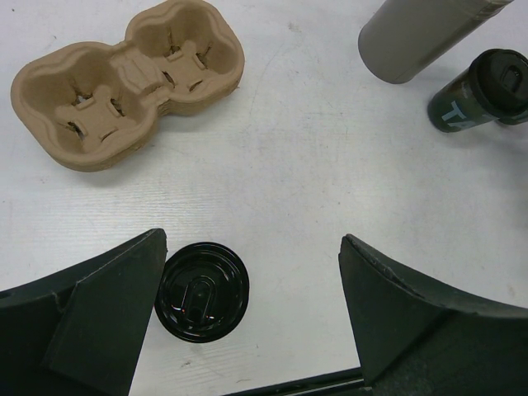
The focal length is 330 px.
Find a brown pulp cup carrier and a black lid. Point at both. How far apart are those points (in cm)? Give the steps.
Brown pulp cup carrier: pixel (91, 99), depth ≈ 32.3 cm
Black lid: pixel (202, 299), depth ≈ 31.7 cm
Offset across the image ≈ 22.8 cm
Depth offset = 32.3 - 31.7 = 0.6 cm
Total distance = sqrt(offset across the image^2 + depth offset^2) = sqrt(22.8^2 + 0.6^2) = 22.8 cm
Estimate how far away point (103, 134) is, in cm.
32.0
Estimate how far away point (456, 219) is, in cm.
45.3
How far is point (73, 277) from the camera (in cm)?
8.9
